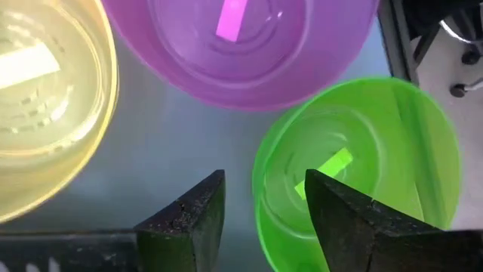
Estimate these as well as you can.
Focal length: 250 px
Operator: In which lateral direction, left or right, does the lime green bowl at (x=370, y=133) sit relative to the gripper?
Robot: right
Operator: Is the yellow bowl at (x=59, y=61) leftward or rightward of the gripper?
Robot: left
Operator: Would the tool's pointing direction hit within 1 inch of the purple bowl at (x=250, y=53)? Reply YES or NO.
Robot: NO
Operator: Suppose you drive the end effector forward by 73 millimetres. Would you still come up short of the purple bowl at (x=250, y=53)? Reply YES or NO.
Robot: NO
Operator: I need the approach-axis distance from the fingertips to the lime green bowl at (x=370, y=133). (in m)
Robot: 0.043 metres
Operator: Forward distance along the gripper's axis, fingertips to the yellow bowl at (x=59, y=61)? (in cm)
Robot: 1.4 centimetres
